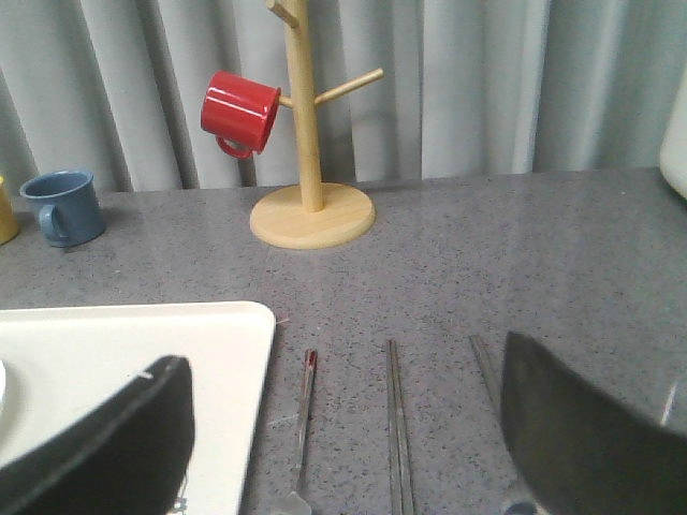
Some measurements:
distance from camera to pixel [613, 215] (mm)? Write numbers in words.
Five hundred ninety-three millimetres
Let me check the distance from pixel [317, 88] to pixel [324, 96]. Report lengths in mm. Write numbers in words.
One hundred sixteen millimetres
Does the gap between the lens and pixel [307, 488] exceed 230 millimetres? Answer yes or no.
Yes
